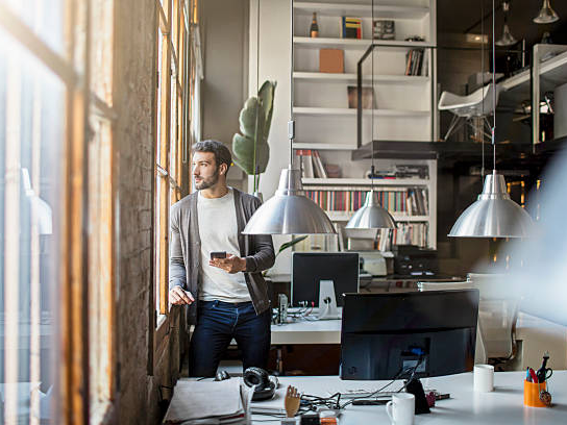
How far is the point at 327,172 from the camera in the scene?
5857mm

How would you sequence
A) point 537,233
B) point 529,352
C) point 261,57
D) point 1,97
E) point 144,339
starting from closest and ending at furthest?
point 1,97, point 144,339, point 537,233, point 529,352, point 261,57

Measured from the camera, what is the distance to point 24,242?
3.55 ft

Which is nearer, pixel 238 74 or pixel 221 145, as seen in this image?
pixel 221 145

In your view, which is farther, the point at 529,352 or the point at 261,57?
the point at 261,57

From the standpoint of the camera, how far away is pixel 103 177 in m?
1.19

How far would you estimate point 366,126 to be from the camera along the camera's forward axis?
587 cm

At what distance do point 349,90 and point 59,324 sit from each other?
5334 mm

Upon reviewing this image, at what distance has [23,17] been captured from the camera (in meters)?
0.87

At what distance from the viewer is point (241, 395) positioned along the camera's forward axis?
6.21 ft

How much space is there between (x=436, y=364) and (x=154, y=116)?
56.0 inches

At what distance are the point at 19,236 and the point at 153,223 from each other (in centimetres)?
78

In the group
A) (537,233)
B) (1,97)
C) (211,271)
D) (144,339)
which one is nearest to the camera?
(1,97)

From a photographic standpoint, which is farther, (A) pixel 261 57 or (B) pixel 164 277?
(A) pixel 261 57

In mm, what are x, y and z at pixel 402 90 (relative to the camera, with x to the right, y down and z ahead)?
(1356, -1392, 6033)

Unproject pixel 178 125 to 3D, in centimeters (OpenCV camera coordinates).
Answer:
(-67, -56, 341)

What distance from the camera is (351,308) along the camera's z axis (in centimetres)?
200

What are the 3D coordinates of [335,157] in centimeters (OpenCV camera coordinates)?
(58, -62, 597)

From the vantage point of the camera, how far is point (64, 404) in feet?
3.03

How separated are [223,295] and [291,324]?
0.78 meters

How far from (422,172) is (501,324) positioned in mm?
2417

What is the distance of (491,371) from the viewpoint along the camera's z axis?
223cm

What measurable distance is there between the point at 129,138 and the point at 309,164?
14.3 ft
